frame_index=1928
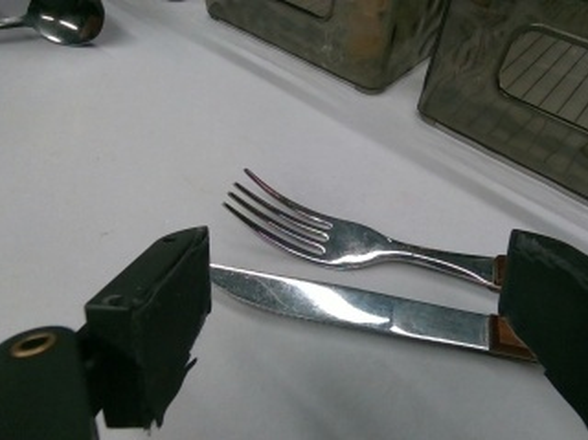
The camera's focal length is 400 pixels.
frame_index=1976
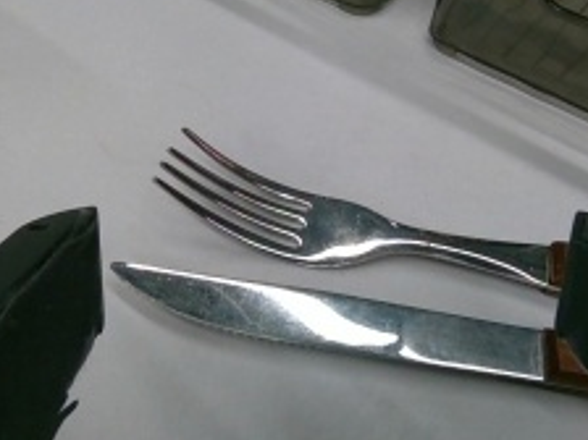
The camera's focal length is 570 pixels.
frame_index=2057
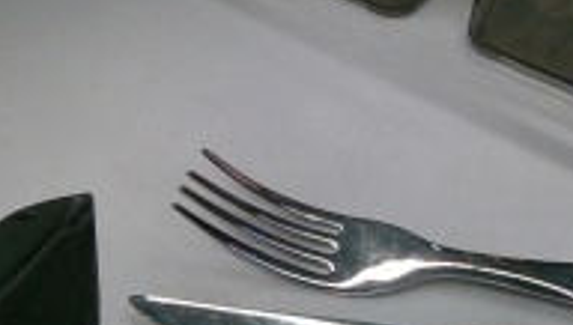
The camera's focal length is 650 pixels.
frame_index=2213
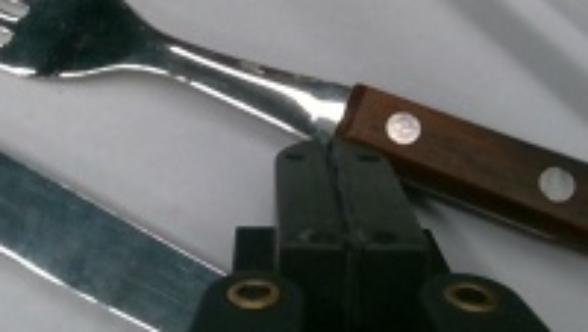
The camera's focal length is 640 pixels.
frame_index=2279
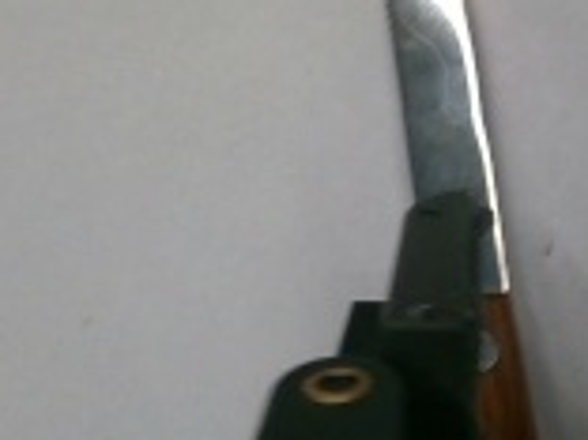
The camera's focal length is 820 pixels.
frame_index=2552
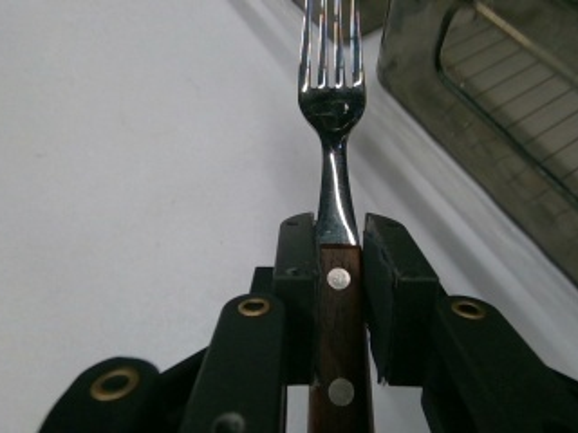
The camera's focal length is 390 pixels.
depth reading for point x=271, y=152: 17.4 cm
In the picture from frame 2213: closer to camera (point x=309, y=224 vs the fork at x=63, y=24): point x=309, y=224
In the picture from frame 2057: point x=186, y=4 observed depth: 25.0 cm
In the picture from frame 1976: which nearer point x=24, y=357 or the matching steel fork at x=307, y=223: point x=24, y=357
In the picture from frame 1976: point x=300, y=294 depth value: 14.7 cm
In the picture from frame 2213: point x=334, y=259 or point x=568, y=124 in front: point x=334, y=259
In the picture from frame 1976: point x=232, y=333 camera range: 14.2 cm
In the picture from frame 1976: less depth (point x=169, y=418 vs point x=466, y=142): point x=169, y=418
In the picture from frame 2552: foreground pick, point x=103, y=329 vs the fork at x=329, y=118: the fork at x=329, y=118
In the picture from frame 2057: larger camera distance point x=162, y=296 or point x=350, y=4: point x=350, y=4
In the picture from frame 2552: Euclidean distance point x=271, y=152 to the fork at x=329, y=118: 6.8 cm
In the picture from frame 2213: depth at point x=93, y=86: 11.8 cm
